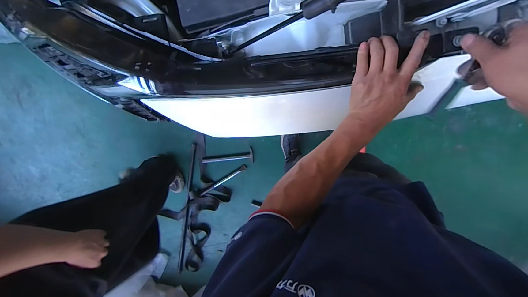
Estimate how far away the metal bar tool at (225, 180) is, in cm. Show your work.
Opposite edges: (199, 194), (246, 166)
True size parallel to the image plane: about 34.1 cm
Apparent size = sqrt((246 - 199)^2 + (194 - 166)^2) = 55 px
Focal length: about 220 px
Depth = focal length * true size / apparent size = 220 * 34.1 / 55 = 136.4 cm
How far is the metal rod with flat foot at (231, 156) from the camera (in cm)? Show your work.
Opposite edges: (202, 158), (254, 158)
True size parallel to the image plane: about 31.5 cm
Apparent size = 254 - 202 = 52 px
Depth = focal length * true size / apparent size = 220 * 31.5 / 52 = 133.3 cm
